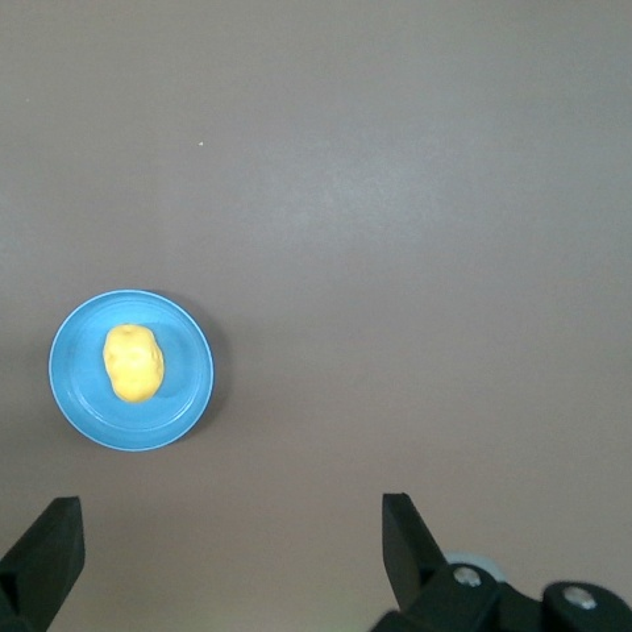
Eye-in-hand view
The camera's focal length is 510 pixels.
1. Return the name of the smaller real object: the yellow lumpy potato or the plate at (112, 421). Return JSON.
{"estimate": "yellow lumpy potato"}
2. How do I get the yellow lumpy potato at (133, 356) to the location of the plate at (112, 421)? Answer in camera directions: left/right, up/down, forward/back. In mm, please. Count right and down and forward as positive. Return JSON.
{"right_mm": -38, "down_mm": 85, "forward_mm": 46}
